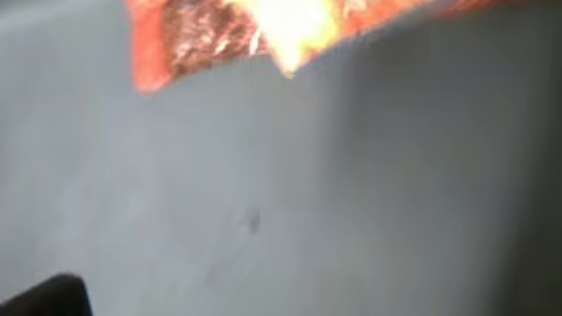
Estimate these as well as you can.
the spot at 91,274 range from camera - 259 mm
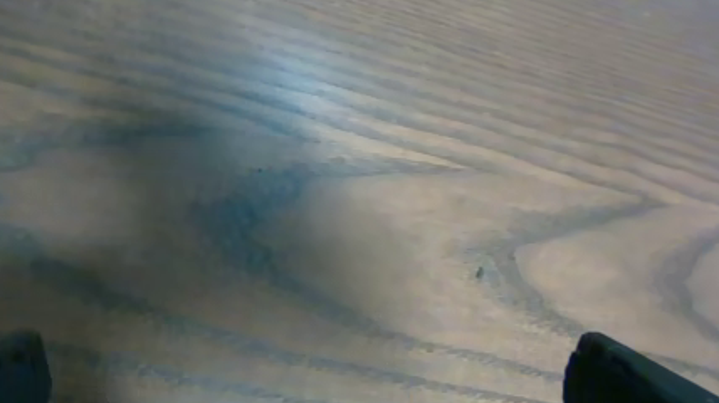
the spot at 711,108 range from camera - 317 mm
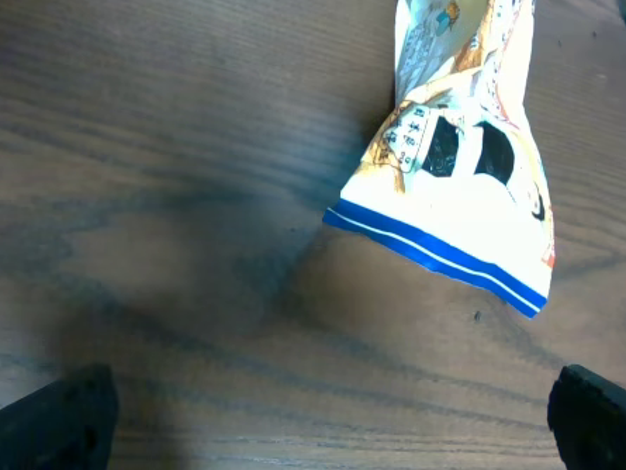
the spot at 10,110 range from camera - 173 mm
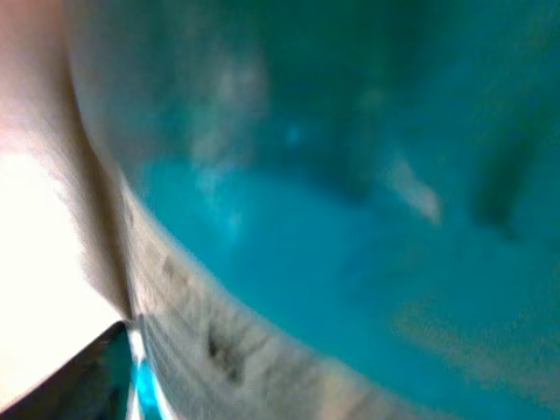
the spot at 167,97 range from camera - 83 mm
